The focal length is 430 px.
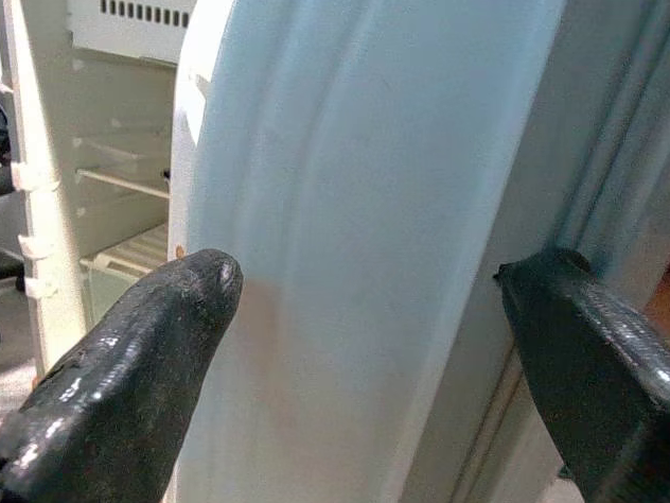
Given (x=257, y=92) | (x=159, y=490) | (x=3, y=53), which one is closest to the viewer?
(x=159, y=490)

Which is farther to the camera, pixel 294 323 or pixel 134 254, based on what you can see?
pixel 134 254

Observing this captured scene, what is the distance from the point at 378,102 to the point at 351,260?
36mm

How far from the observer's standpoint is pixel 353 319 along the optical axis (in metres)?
0.11

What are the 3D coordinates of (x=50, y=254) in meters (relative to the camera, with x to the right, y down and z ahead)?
(-0.492, 0.004, 0.728)

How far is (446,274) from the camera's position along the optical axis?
3.92 inches

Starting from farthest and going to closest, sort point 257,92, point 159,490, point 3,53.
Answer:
point 3,53, point 257,92, point 159,490

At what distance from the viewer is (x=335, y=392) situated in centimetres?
11.5

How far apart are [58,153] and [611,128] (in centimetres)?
80.2

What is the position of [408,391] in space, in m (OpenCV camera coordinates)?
(0.019, 0.036, 0.111)

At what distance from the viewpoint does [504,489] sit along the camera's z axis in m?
0.12

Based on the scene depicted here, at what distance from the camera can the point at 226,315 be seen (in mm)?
89

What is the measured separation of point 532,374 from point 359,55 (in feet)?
0.25

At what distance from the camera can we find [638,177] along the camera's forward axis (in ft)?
0.29

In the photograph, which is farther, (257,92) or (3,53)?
(3,53)

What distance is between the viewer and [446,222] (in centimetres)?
9.6

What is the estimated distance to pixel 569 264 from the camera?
0.09 meters

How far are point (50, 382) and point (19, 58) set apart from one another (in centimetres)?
74.1

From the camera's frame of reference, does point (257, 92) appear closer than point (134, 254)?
Yes

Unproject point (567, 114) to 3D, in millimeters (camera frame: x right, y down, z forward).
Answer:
(47, -28, 86)

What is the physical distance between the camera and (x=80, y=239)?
772 mm
